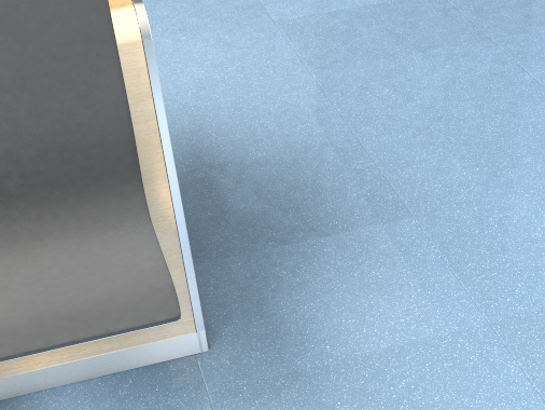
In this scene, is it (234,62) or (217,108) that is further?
(234,62)

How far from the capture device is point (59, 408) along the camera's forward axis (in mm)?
2257

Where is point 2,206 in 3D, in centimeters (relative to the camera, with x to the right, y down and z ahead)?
(-61, 0, 215)

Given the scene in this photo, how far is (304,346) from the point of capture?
2.38 meters

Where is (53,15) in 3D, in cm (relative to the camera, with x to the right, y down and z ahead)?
(-47, -40, 206)

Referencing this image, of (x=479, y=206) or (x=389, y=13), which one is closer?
(x=479, y=206)

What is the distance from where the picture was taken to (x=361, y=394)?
7.35 ft

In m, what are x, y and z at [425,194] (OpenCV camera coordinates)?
(0.47, -0.03, 2.90)

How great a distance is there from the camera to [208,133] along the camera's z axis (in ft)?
10.7

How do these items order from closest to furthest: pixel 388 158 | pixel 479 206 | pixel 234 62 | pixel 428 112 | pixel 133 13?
pixel 133 13 < pixel 479 206 < pixel 388 158 < pixel 428 112 < pixel 234 62

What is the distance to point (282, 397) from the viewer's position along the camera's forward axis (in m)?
2.25

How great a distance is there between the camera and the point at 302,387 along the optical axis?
2.27 metres

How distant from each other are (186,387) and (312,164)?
1025 millimetres

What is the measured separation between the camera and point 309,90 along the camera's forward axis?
137 inches

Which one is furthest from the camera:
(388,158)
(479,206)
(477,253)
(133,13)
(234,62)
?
(234,62)

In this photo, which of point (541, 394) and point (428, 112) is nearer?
point (541, 394)

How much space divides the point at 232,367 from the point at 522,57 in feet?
6.20

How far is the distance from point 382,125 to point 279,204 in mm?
562

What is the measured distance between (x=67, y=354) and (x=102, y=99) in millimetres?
634

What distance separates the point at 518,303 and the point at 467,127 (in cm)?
90

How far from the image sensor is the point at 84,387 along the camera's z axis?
2309 millimetres

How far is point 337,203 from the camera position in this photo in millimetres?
2888

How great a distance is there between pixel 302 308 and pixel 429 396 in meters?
0.44
